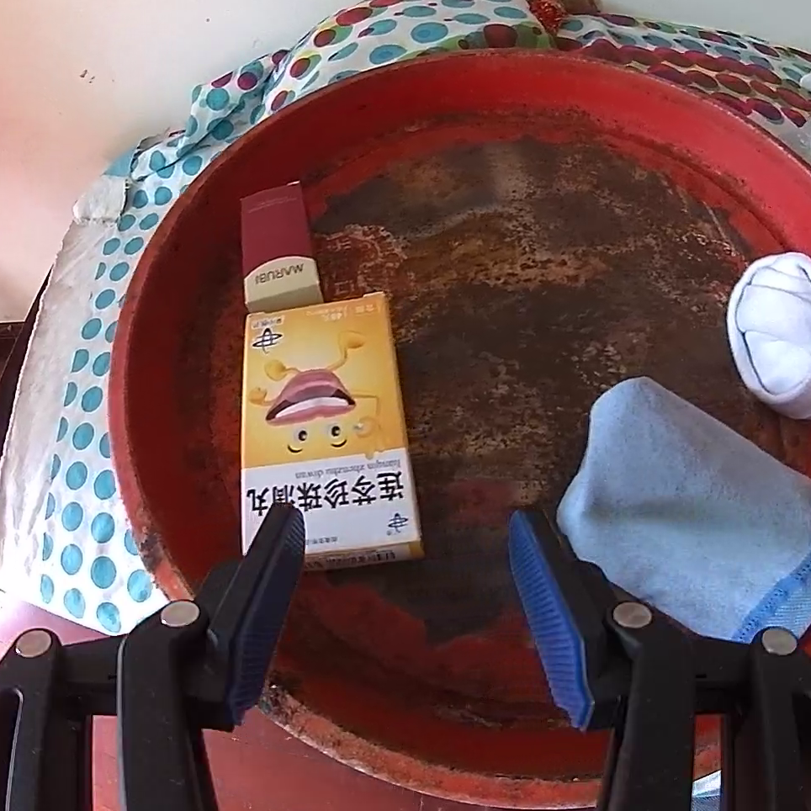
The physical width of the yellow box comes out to 0.049 metres.
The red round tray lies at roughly 0.222 metres from the camera.
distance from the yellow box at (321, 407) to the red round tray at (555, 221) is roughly 0.141 metres
